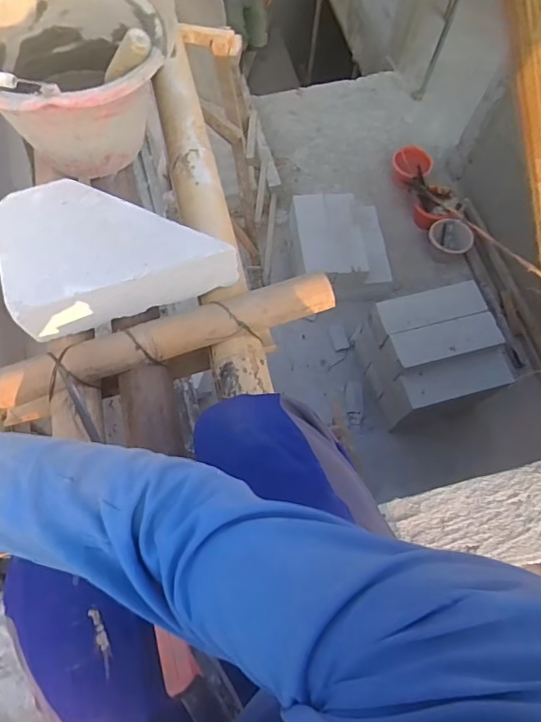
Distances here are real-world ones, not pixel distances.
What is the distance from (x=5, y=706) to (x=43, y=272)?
572 mm

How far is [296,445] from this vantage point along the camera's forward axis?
0.550 m

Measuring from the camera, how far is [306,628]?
0.212 metres

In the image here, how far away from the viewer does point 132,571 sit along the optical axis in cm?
28.1

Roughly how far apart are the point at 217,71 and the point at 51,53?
1.387 metres

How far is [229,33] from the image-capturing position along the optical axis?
1.950m

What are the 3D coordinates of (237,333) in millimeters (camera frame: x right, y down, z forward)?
(-49, -41, 725)

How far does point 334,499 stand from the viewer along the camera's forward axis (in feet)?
1.665

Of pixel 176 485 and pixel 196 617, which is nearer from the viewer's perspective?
pixel 196 617

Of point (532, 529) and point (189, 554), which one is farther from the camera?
point (532, 529)

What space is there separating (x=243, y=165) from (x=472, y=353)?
1.553m

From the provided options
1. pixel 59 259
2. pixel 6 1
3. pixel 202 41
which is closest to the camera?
pixel 59 259

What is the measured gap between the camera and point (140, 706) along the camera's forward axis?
0.427m

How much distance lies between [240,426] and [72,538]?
0.294m

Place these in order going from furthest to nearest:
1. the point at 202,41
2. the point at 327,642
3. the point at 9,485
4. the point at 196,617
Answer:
the point at 202,41 → the point at 9,485 → the point at 196,617 → the point at 327,642

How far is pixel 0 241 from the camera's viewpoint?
0.669m

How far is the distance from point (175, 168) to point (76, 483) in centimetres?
71.8

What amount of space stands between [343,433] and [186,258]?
1022mm

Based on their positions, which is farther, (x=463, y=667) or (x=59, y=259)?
(x=59, y=259)

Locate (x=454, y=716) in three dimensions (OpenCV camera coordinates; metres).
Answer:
(0.059, 0.114, 0.158)

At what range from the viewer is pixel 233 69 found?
1.979 meters

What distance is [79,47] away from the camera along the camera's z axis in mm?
814

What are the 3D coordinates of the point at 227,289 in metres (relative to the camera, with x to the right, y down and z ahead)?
(-0.069, -0.112, 0.775)
